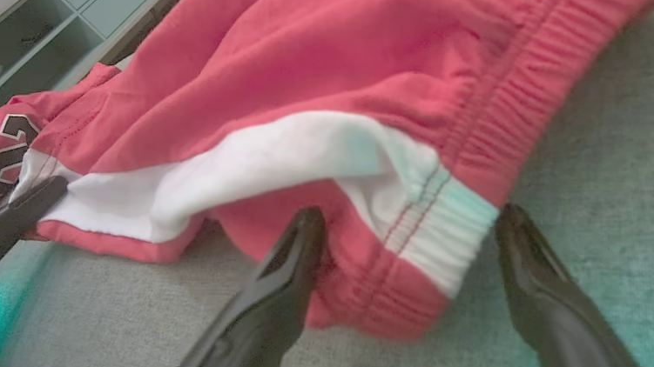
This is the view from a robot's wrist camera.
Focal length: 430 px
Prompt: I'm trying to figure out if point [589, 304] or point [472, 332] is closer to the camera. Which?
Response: point [589, 304]

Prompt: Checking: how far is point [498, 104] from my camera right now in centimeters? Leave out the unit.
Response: 8.9

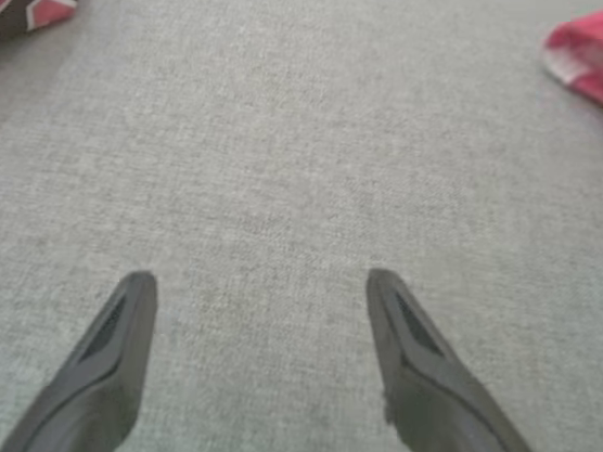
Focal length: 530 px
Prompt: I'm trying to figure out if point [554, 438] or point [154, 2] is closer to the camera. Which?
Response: point [554, 438]

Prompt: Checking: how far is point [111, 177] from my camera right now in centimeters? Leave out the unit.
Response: 15.2

